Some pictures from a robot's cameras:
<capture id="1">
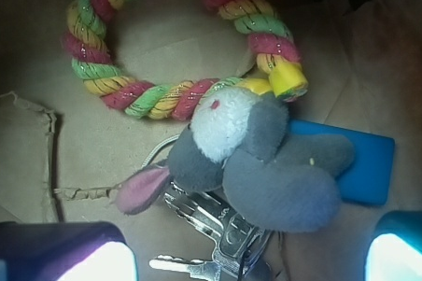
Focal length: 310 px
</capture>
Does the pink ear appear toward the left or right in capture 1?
left
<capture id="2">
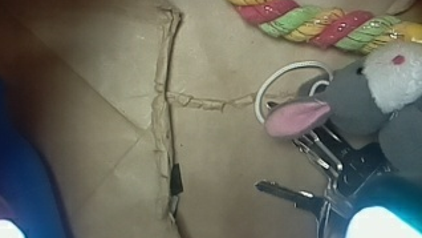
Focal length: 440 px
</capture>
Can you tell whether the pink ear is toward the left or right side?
right
